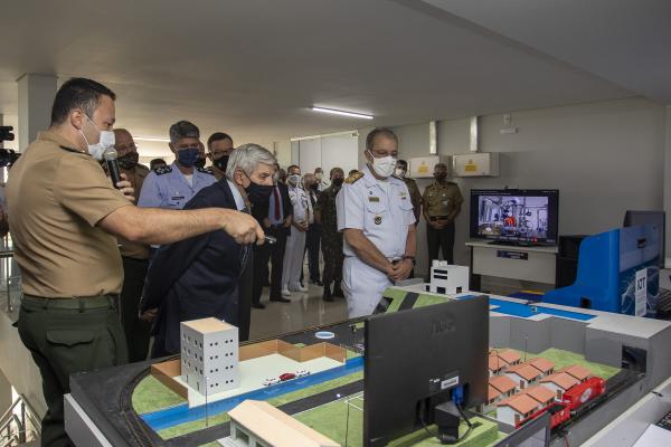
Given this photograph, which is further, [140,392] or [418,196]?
[418,196]

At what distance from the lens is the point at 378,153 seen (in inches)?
109

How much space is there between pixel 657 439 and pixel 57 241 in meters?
1.94

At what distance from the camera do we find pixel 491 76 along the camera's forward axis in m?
4.91

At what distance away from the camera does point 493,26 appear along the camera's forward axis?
259cm

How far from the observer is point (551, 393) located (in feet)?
4.05

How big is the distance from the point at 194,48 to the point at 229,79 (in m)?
1.07

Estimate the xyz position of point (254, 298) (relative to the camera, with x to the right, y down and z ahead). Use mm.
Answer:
(-968, 902, 5793)

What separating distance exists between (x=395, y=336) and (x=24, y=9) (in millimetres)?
3524

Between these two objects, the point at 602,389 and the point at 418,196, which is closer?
the point at 602,389

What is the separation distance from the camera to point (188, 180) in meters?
2.95

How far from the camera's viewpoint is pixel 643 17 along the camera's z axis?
242 centimetres

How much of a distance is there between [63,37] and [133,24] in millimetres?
753

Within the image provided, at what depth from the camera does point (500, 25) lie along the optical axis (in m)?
2.57

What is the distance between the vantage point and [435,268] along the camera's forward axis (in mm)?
2213

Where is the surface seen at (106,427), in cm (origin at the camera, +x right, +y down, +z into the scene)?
(-52, 47, 111)

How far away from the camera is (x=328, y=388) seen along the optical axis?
1.34 metres

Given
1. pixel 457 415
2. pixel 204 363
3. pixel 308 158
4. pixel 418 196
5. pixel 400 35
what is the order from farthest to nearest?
pixel 308 158
pixel 418 196
pixel 400 35
pixel 204 363
pixel 457 415

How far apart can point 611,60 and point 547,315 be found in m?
2.28

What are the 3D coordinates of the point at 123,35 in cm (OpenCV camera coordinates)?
(-161, -143, 368)

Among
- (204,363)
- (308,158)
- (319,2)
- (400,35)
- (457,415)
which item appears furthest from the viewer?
(308,158)

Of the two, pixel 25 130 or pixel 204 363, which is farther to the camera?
pixel 25 130

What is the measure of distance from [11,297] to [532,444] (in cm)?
502
